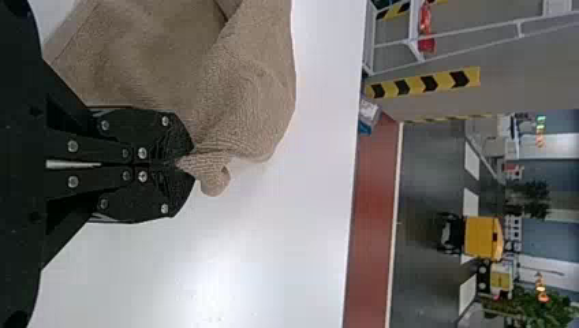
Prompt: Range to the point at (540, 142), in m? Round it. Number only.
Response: 10.53

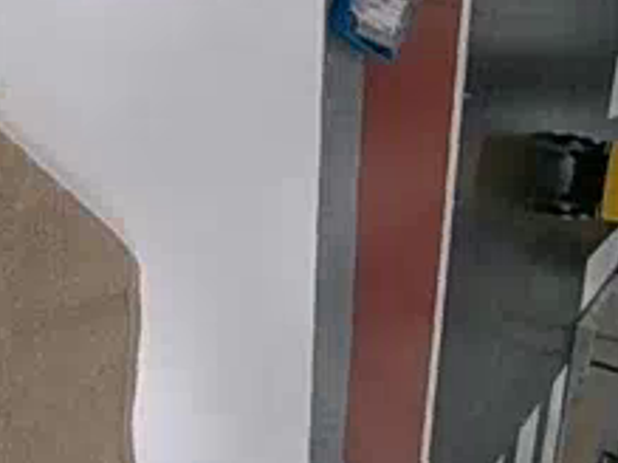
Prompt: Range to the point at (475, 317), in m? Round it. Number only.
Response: 3.70

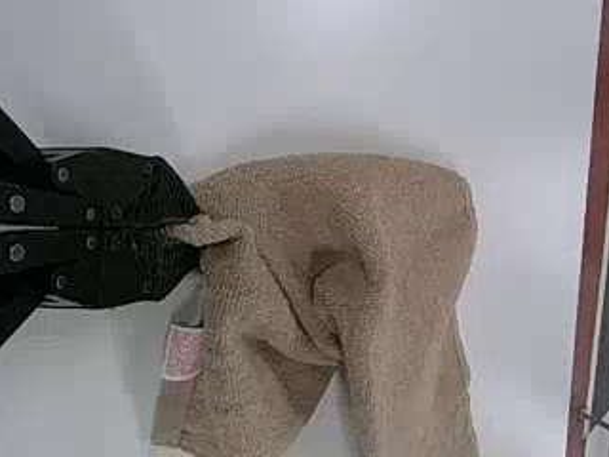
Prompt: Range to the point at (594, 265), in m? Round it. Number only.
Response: 2.30

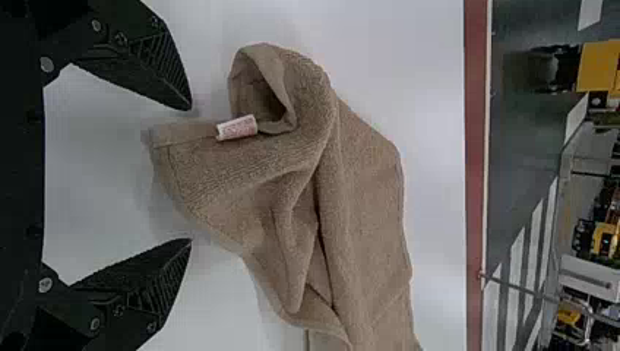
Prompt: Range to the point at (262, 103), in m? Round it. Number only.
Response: 0.25

